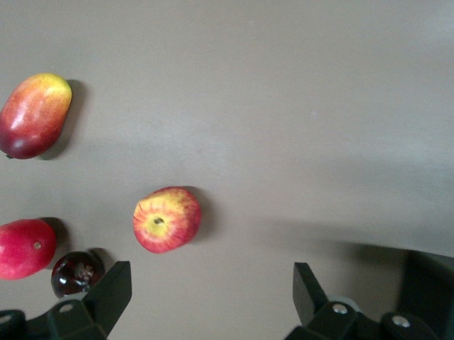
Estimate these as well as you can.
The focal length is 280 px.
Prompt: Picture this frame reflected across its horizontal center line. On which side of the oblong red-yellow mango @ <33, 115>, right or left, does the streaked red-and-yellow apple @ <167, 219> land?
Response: right

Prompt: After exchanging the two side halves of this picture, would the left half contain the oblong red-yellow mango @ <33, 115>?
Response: no

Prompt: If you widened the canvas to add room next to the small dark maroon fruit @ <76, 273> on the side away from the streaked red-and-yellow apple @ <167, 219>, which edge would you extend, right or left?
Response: left

